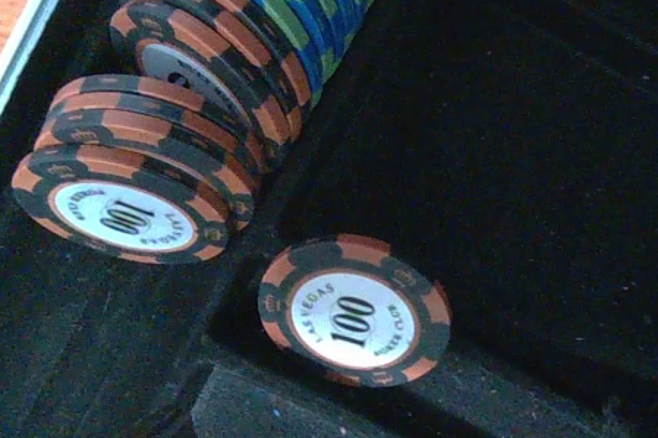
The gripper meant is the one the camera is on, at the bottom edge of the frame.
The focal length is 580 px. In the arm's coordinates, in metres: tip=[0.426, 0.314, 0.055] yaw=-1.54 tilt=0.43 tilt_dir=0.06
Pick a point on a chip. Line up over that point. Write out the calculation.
Chip: pixel (340, 302)
Where the gripper would land: (400, 390)
Offset right in the picture ≈ -0.012 m
Offset up in the picture ≈ 0.019 m
Picture right, in the arm's axes = (cos(yaw), sin(yaw)) = (cos(-1.54), sin(-1.54)) = (0.031, -1.000)
Picture up, in the arm's axes = (-sin(yaw), cos(yaw)) = (1.000, 0.031)
Move = offset right × picture right + offset up × picture up = -0.012 × (0.031, -1.000) + 0.019 × (1.000, 0.031) = (0.019, 0.013) m
New position = tip + move = (0.426, 0.314) + (0.019, 0.013) = (0.445, 0.327) m
Length of the move = √(0.019² + 0.013²) = 0.023 m
Lined up already (within 0.02 m)? 0.023 ≥ 0.02, so no
